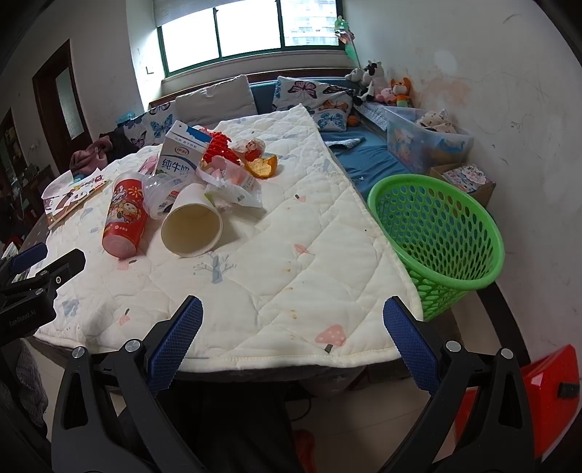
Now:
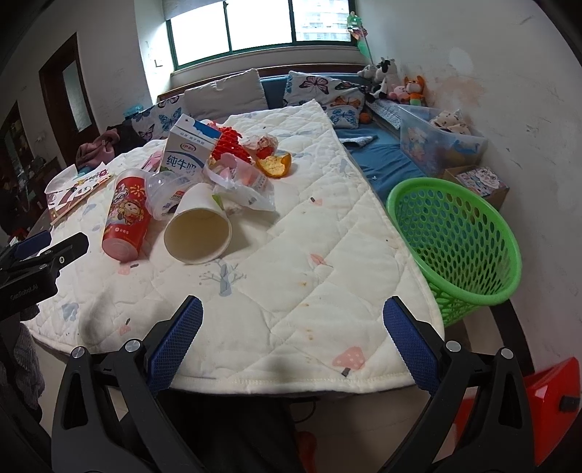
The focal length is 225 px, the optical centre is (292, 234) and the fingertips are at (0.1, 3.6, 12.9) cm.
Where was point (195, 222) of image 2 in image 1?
[189, 220]
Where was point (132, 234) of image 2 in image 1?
[131, 232]
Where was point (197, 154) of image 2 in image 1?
[190, 157]
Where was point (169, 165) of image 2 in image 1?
[164, 167]
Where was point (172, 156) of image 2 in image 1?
[167, 159]
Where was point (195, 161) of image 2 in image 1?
[189, 163]
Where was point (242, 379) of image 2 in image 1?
[233, 357]
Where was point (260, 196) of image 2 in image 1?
[248, 194]
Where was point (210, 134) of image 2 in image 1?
[202, 138]
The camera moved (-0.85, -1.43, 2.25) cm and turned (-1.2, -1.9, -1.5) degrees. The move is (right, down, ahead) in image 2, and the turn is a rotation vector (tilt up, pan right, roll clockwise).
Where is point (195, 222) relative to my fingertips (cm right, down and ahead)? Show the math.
Same point in image 1: (189, 220)
Lens distortion: too large to triangulate
Depth by eye ≈ 22.3 cm
Right of the camera ≈ -10.3 cm
Down from the camera ≈ -1.3 cm
Offset = (right, down, depth) - fingertips = (-10.3, -1.3, 22.3) - (0.1, 3.6, 12.9) = (-10.4, -4.9, 9.4) cm
Between the fingers? no
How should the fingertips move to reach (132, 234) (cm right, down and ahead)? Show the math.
Same point in image 1: (131, 232)
Lens distortion: too large to triangulate
Depth by eye ≈ 22.8 cm
Right of the camera ≈ -20.0 cm
Down from the camera ≈ 0.0 cm
Offset = (right, down, depth) - fingertips = (-20.0, 0.0, 22.8) - (0.1, 3.6, 12.9) = (-20.1, -3.6, 9.9) cm
Between the fingers? no
